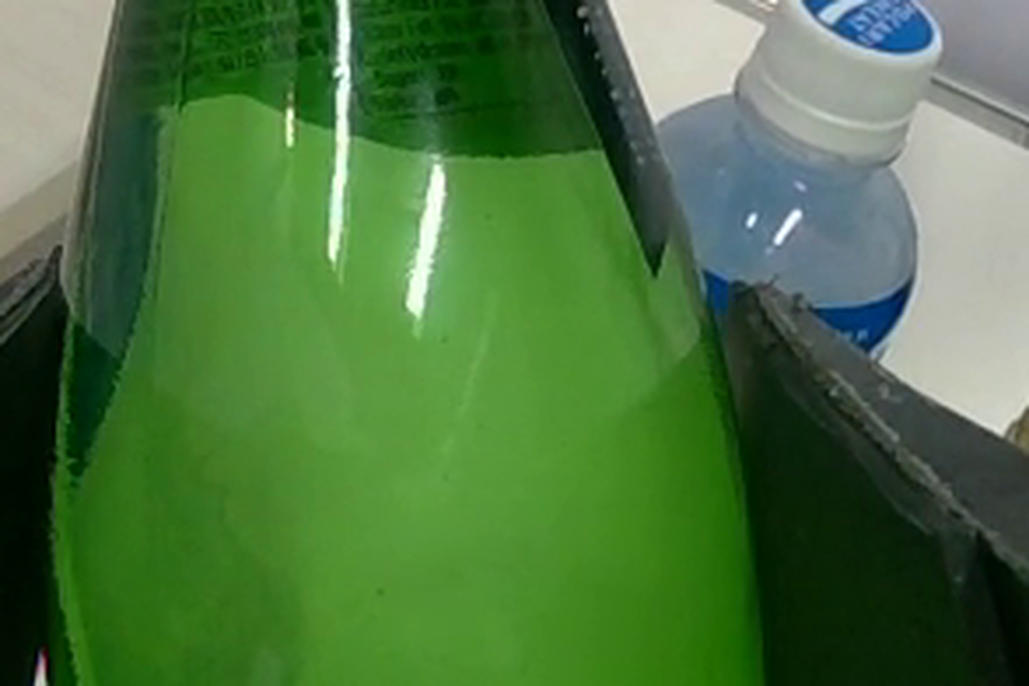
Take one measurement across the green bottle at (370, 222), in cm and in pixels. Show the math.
Actual size ≈ 5.2 cm
Edge pixels: (78, 222), (677, 222)
Apparent size = 677 - 78 = 599 px
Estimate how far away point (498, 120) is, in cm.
11.2
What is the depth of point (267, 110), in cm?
11.0
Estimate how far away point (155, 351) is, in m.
0.108
